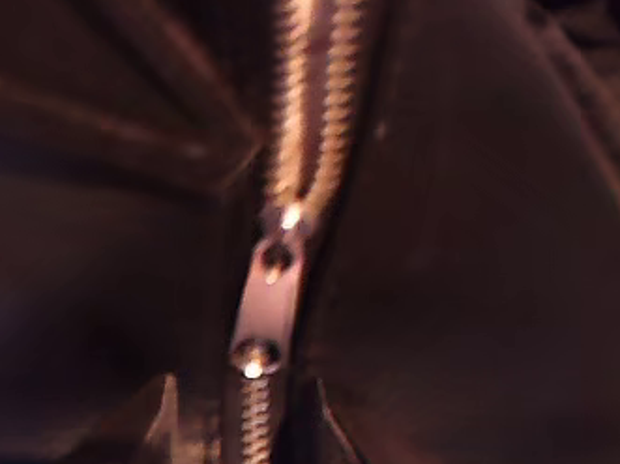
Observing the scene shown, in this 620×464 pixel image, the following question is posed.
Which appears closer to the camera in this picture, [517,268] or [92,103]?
[92,103]

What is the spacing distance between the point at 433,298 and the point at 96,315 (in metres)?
0.049

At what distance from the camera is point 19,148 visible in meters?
0.105

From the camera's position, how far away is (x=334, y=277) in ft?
0.388

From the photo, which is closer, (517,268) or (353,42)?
(353,42)

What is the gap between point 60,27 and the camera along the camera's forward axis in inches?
3.91

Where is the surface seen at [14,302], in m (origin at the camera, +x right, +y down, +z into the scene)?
(-0.042, 0.010, 0.116)

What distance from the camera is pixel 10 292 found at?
11.5 centimetres

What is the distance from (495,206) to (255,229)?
3.5 cm

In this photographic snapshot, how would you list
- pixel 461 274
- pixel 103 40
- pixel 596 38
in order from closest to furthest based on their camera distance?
pixel 103 40 < pixel 461 274 < pixel 596 38

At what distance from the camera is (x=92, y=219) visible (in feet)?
0.370

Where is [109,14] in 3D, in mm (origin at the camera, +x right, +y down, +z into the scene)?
(-24, -26, 98)

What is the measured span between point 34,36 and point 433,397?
7.8 cm

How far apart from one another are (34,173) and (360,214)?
0.143ft

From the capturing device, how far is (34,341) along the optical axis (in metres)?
0.120

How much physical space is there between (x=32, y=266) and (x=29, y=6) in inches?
1.40

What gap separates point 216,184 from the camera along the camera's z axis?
11.0 centimetres

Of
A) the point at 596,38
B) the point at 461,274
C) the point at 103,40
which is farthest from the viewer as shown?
the point at 596,38

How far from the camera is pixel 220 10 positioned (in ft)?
0.339

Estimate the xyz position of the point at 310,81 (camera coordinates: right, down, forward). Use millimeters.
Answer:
(0, -19, 107)

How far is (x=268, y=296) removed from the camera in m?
0.119

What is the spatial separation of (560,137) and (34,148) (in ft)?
0.241

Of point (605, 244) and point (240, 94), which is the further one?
point (605, 244)
